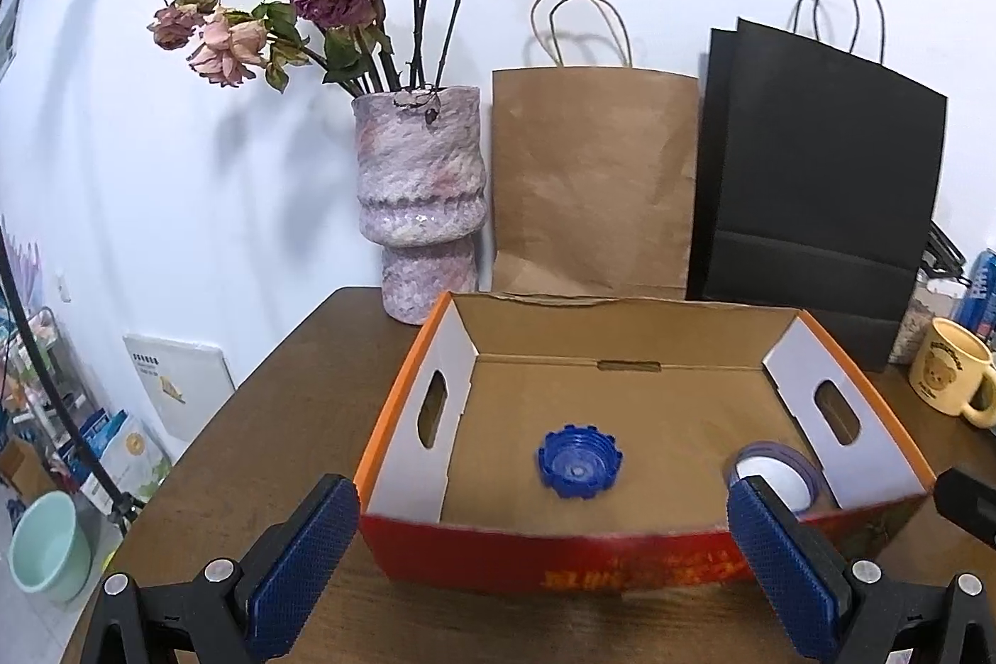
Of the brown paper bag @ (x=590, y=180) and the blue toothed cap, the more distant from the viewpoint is the brown paper bag.
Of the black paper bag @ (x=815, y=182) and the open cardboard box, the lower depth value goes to the open cardboard box.
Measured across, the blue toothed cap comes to 5.4 cm.
